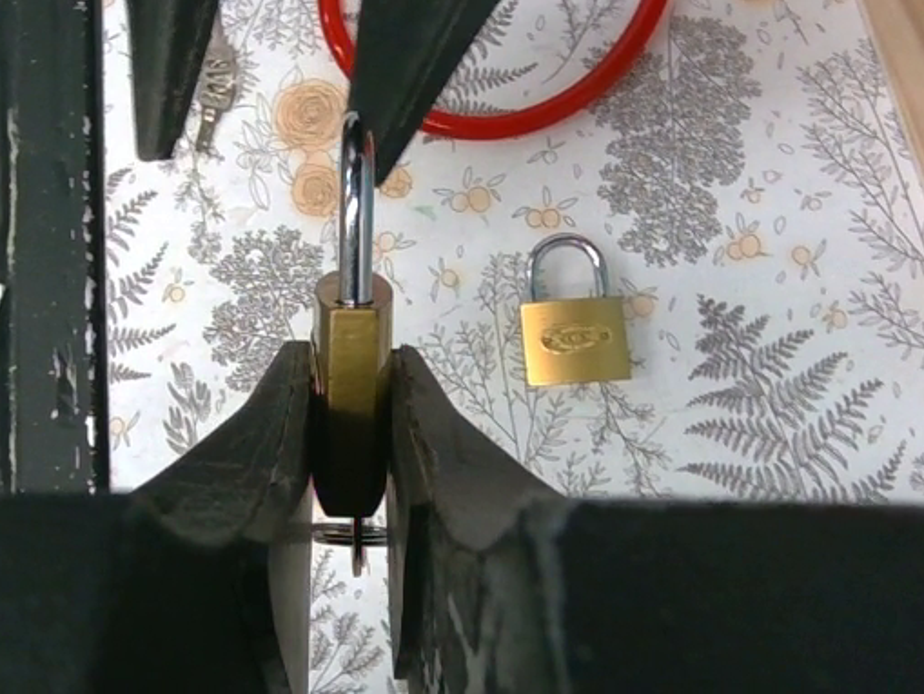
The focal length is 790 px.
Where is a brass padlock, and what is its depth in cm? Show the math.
Position in the image: (572, 329)
Opposite edges: (564, 233), (579, 383)
Apparent span = √((579 - 564)² + (383 - 233)²) = 151 px
Actual span ≈ 7.2 cm
Distance from the camera = focal length × actual span / apparent span = 790 × 7.2 / 151 = 37.7 cm
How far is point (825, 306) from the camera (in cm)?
37.1
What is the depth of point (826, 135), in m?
0.38
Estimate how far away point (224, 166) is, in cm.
41.4
